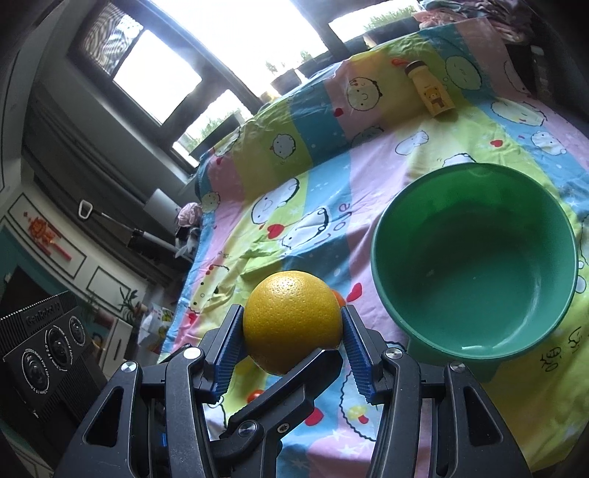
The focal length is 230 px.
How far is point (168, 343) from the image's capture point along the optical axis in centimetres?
49.6

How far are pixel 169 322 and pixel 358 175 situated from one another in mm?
1147

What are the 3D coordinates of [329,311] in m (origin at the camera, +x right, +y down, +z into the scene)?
(0.017, 0.027, 0.101)

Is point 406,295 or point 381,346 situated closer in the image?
point 381,346

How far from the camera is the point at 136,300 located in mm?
2076

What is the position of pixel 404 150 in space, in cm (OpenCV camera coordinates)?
(22.0, -20.0, 37.6)

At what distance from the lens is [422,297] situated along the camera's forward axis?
211 mm

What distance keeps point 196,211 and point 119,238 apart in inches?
49.80

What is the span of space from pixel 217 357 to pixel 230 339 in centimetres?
1.4

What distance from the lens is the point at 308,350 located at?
0.093 meters

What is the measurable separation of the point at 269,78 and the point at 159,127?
0.768m

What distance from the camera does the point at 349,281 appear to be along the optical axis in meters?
0.295

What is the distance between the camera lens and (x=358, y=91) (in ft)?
1.437

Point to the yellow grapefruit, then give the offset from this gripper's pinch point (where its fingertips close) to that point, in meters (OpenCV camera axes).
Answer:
(290, 319), offset (-0.002, -0.007, -0.034)

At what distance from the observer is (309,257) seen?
34.8 cm

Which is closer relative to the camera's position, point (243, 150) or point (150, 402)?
point (150, 402)

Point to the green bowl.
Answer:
[475,353]

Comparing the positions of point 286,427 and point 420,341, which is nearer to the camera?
point 286,427

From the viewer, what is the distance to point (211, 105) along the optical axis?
110.5 centimetres
